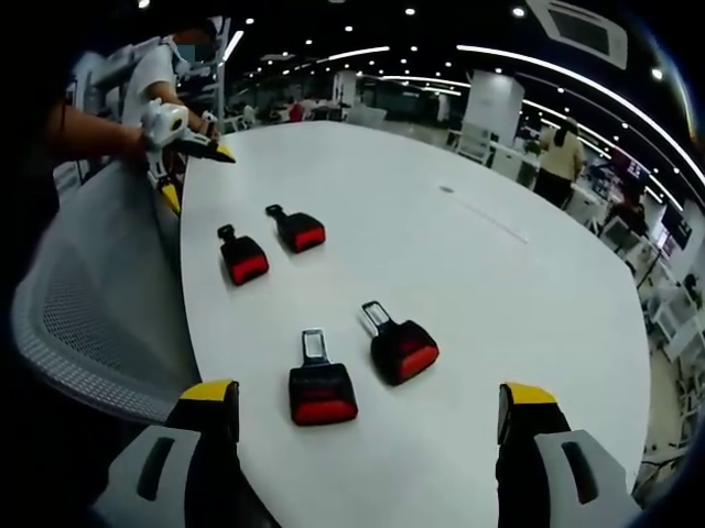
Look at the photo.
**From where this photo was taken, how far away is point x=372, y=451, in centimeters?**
15.2 cm

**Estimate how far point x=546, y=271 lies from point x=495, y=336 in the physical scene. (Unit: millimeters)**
259 mm

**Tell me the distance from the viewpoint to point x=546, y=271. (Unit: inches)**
14.5 in

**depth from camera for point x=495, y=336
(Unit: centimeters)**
24.9 cm

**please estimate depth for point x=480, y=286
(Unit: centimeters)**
31.2 cm

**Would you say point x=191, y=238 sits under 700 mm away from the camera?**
yep

